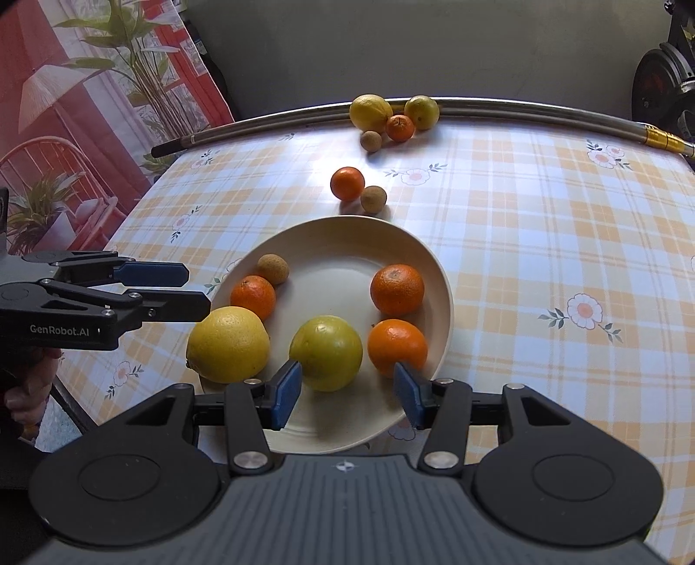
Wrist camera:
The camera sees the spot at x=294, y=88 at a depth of 140 centimetres.
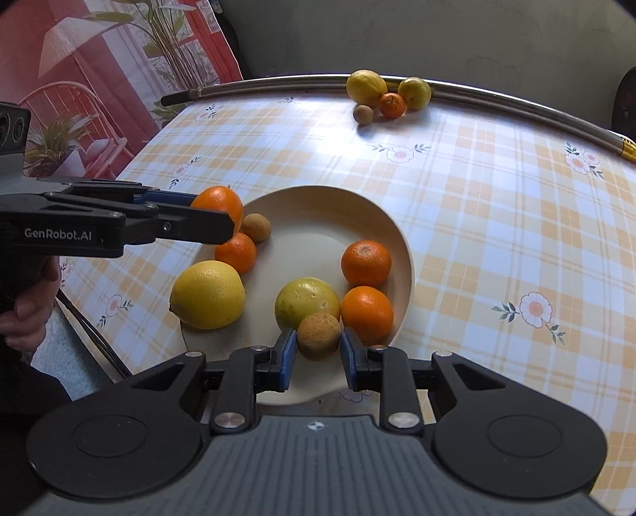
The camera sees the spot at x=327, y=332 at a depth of 13 centimetres.
